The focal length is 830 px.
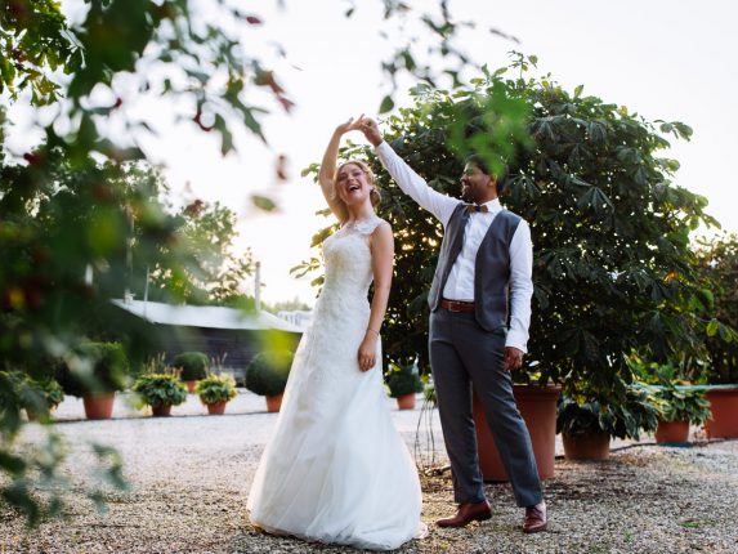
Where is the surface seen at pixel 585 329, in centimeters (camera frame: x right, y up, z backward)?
(134, -32, -512)

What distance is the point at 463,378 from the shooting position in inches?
162

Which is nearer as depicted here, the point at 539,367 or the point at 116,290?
the point at 116,290

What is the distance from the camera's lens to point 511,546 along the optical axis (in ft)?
11.8

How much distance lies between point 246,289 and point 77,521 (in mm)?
3641

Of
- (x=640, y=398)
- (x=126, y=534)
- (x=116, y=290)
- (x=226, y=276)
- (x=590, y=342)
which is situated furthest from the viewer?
(x=640, y=398)

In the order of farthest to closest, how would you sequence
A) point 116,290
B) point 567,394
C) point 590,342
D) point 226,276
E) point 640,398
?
point 640,398, point 567,394, point 590,342, point 226,276, point 116,290

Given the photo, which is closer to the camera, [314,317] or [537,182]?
[314,317]

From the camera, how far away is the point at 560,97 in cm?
569

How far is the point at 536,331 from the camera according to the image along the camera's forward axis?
17.8 feet

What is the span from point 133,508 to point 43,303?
13.6ft

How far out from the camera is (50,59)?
3862 millimetres

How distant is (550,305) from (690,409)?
4189 mm

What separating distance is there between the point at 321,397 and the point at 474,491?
0.89 meters

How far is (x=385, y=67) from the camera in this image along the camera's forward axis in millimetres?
1630

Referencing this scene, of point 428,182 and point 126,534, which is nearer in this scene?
point 126,534

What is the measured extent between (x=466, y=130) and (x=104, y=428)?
27.3 ft

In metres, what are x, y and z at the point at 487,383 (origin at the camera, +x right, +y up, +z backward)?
(0.57, -0.51, -3.98)

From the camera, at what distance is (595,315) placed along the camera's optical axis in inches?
203

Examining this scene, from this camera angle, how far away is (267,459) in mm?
3958

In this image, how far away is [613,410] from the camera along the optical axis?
6.75 metres

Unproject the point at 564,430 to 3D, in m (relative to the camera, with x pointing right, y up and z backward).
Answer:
(1.66, -1.31, -7.03)

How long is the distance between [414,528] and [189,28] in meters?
2.92
